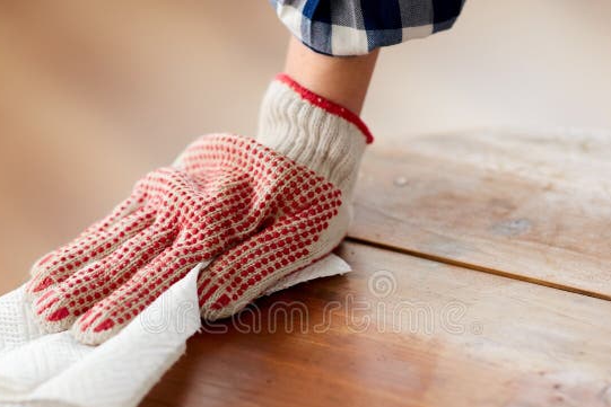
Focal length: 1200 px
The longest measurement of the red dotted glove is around 214 millimetres.
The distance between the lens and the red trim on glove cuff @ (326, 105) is 730 millimetres.
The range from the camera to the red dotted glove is 670 millimetres.
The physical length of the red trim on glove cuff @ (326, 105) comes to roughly 70 millimetres.
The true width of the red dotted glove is 89 millimetres.
